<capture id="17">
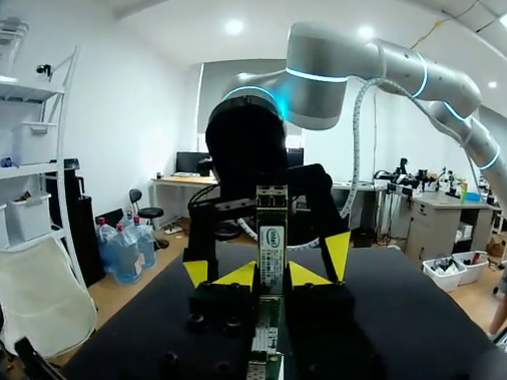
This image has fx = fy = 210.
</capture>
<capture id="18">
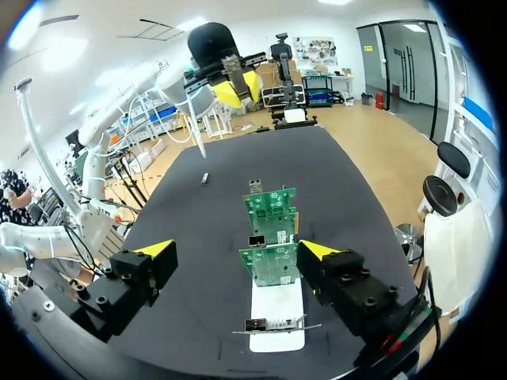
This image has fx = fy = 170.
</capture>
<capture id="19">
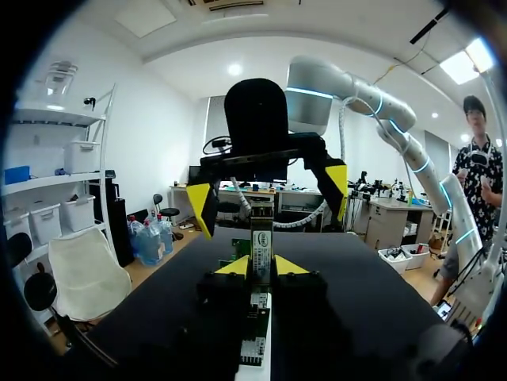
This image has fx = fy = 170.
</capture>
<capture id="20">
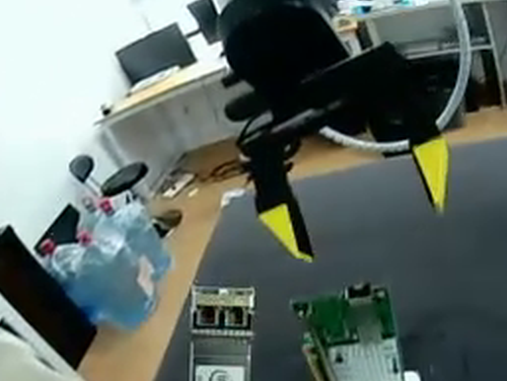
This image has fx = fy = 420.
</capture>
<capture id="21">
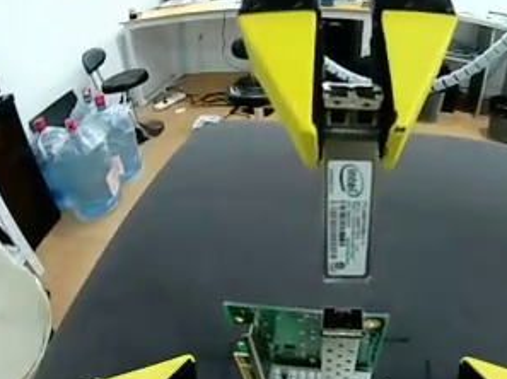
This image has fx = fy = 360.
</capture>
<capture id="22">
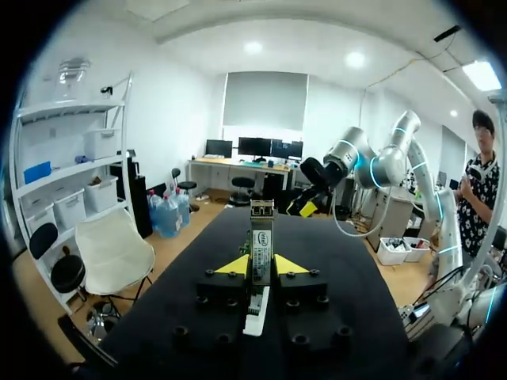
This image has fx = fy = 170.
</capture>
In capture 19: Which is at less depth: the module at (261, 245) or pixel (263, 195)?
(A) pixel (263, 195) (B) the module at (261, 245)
(B) the module at (261, 245)
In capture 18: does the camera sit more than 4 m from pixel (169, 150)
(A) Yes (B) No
(B) No
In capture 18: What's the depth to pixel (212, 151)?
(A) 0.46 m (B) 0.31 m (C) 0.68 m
(C) 0.68 m
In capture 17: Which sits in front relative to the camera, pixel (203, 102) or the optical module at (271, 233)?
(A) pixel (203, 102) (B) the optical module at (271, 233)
(B) the optical module at (271, 233)
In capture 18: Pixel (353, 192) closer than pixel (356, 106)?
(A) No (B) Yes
(B) Yes
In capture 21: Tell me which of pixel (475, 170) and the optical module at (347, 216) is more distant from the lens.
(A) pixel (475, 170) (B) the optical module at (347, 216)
(A) pixel (475, 170)
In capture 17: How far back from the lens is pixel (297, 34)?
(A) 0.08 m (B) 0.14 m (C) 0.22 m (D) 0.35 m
(C) 0.22 m
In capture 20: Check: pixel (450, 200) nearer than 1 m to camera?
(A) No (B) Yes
(B) Yes
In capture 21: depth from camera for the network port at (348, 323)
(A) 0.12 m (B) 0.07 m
(A) 0.12 m
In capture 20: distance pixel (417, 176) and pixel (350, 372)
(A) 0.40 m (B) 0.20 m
(A) 0.40 m
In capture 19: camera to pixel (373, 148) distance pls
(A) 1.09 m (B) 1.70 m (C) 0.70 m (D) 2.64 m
(D) 2.64 m
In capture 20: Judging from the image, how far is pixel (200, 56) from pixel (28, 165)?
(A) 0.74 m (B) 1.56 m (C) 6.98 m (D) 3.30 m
(B) 1.56 m
